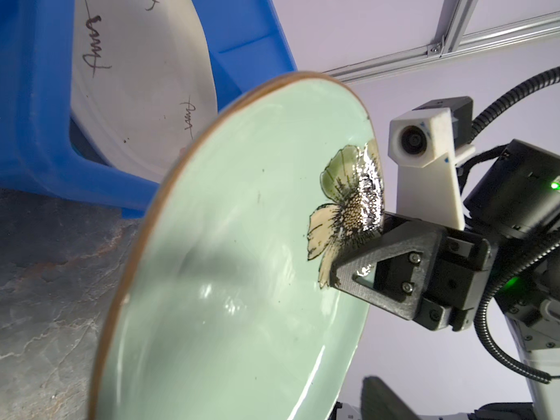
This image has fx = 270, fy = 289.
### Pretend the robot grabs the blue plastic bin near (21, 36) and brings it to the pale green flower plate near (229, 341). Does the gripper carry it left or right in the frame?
right

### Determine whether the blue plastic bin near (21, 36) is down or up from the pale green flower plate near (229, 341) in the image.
up

